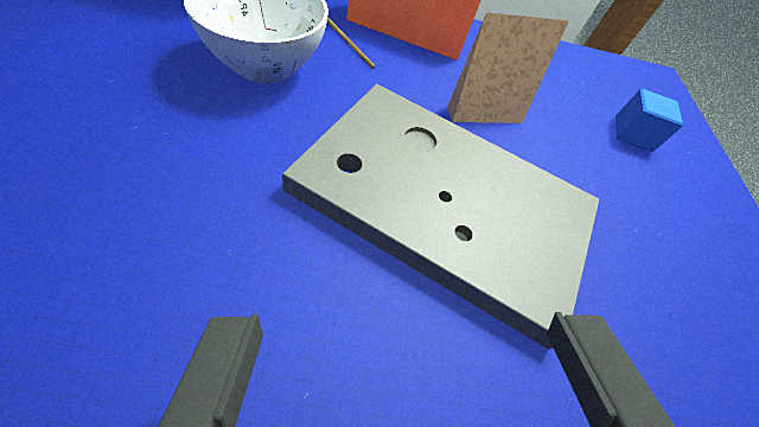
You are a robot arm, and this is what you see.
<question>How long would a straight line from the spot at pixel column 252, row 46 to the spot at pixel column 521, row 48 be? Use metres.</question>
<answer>0.178 m</answer>
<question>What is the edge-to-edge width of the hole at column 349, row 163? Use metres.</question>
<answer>0.015 m</answer>
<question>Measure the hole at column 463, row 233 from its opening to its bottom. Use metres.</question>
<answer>0.008 m</answer>
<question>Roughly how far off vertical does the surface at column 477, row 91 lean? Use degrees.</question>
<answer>12 degrees</answer>
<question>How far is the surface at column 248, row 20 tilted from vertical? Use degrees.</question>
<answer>33 degrees</answer>
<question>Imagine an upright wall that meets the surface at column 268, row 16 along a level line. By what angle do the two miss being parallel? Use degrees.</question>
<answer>31 degrees</answer>
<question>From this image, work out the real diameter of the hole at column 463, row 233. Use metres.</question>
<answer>0.011 m</answer>
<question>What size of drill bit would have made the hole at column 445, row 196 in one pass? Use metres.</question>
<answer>0.008 m</answer>
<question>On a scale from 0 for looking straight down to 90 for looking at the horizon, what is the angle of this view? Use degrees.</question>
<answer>35 degrees</answer>
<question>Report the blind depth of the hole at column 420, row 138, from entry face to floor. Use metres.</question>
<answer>0.004 m</answer>
